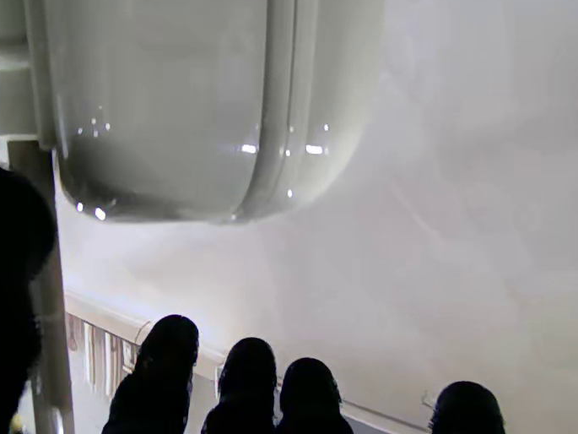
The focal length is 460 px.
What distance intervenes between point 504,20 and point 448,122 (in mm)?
84

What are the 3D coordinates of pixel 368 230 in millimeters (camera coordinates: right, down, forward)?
(71, 12, 442)

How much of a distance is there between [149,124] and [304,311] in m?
0.415

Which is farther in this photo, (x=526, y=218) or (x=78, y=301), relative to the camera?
(x=78, y=301)

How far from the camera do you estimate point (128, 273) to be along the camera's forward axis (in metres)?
0.672

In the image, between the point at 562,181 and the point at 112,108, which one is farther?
the point at 562,181

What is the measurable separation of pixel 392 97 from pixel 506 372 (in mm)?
245

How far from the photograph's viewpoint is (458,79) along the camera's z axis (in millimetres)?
396

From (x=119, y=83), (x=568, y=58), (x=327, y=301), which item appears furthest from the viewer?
(x=327, y=301)

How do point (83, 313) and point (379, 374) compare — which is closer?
point (379, 374)

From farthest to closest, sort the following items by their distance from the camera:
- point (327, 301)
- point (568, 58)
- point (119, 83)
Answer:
1. point (327, 301)
2. point (568, 58)
3. point (119, 83)

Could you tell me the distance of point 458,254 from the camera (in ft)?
1.326

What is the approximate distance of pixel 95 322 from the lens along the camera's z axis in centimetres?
72.6

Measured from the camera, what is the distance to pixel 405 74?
1.381ft

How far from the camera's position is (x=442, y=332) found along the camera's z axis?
414 mm

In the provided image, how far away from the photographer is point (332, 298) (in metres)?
0.466

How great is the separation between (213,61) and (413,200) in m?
0.355

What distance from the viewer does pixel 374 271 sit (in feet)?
1.450

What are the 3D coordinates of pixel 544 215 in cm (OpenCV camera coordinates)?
(18.9, -0.1, 37.2)

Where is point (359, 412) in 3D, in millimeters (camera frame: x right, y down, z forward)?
(65, 187, 459)

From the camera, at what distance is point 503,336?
390 mm

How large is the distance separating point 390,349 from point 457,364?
0.057 metres

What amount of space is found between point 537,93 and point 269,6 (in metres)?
0.343
